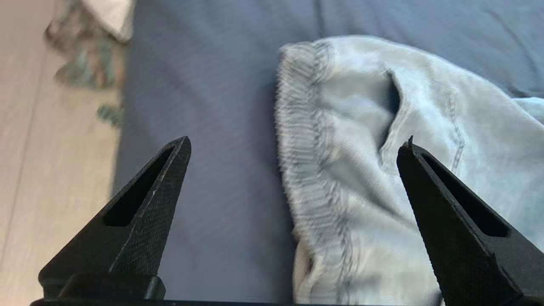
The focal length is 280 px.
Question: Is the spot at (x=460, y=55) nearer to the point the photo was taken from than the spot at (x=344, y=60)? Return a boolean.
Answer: False

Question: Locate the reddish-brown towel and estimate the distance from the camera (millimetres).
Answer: I can't tell, because I don't see any reddish-brown towel.

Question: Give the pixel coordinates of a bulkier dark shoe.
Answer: I'd need a view that shows the bulkier dark shoe, and this one doesn't.

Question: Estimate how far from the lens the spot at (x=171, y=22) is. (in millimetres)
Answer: Roughly 249 millimetres.

